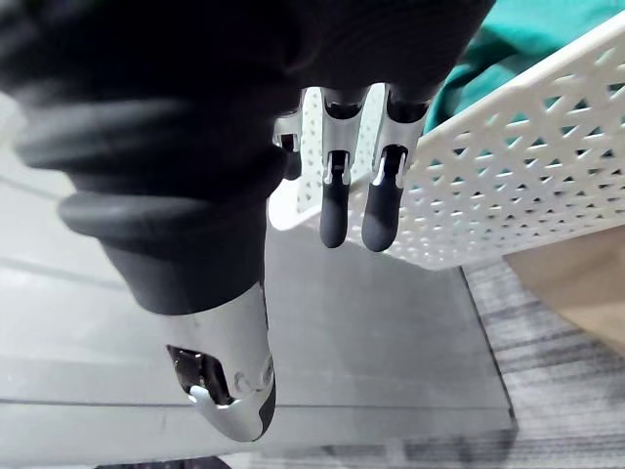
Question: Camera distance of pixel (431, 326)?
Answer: About 477 mm

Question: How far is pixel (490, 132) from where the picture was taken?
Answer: About 132 mm

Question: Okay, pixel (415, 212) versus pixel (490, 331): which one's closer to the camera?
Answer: Pixel (415, 212)

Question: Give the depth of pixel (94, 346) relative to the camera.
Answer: About 200 mm

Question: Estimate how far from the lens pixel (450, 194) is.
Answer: About 177 mm

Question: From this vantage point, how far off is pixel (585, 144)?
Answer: About 130 mm

